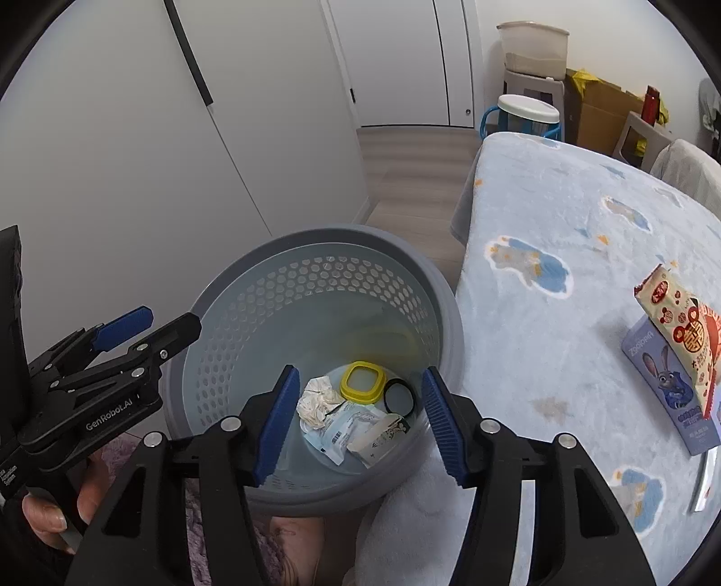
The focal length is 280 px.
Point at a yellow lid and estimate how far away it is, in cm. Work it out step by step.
Position in the image: (371, 395)
Opposite edges: (342, 377), (383, 388)
Apparent size = sqrt((383 - 342)**2 + (388 - 377)**2) = 42 px
Physical size ~ 6.6 cm
Depth = focal length * physical size / apparent size = 280 * 6.6 / 42 = 44.0 cm
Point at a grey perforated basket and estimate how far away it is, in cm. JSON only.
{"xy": [321, 299], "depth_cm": 34.5}
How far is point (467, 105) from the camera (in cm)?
126.8
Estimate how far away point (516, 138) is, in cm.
37.2
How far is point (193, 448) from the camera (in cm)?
6.6
